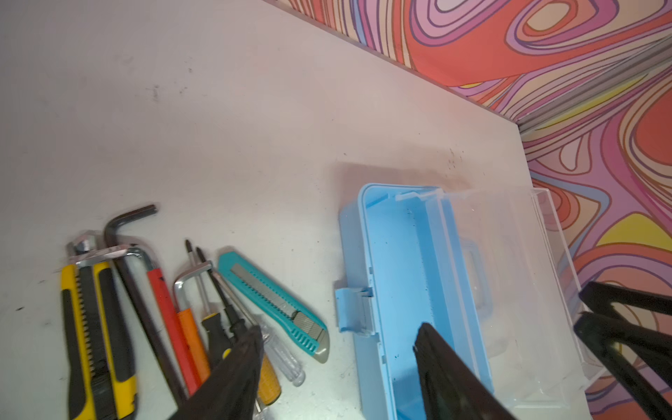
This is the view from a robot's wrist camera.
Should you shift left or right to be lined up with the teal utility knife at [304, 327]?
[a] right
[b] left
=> [b] left
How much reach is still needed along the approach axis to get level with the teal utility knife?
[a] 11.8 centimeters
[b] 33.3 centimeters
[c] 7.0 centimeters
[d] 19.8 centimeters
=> [a] 11.8 centimeters
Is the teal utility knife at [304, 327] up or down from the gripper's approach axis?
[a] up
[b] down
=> [b] down
